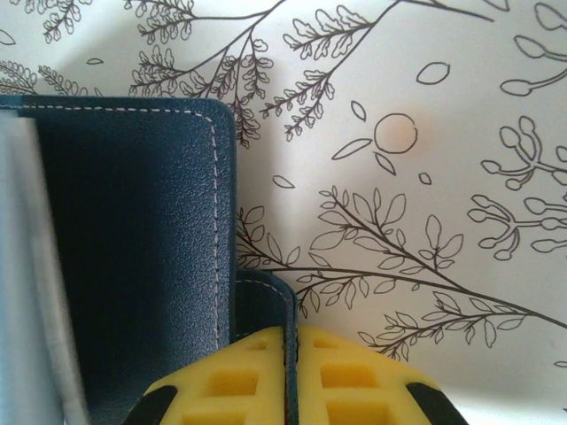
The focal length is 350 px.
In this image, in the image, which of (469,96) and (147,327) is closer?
(469,96)

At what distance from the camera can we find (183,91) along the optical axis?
0.084m

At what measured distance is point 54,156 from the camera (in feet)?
0.282

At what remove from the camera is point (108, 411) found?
107mm

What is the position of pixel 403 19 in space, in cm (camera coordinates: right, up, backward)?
(2.4, 3.9, -6.9)

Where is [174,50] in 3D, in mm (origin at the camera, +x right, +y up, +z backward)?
(-27, 39, -83)

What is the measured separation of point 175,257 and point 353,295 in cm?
4.6

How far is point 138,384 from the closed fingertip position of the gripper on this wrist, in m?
0.048

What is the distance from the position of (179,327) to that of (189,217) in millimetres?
31

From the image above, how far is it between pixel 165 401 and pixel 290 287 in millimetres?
41

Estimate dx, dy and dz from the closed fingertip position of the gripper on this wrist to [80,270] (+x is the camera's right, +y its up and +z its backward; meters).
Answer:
(-0.057, 0.020, 0.000)

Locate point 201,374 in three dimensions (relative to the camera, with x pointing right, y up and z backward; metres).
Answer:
(-0.016, -0.031, -0.066)

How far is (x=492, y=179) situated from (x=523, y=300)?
0.095ft

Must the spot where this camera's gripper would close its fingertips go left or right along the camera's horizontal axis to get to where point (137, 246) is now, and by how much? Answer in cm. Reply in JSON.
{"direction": "left", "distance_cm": 3.9}

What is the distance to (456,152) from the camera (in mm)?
73

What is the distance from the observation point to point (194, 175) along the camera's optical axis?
0.081m

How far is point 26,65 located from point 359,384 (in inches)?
4.63

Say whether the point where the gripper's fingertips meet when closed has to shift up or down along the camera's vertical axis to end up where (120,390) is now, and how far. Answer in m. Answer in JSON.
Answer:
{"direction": "down", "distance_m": 0.018}

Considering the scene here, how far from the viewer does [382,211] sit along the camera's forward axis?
3.14 inches

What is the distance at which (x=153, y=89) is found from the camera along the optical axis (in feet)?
0.283

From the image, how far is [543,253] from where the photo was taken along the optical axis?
73 mm

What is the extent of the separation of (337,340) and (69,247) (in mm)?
74

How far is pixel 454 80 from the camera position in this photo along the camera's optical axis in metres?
0.069
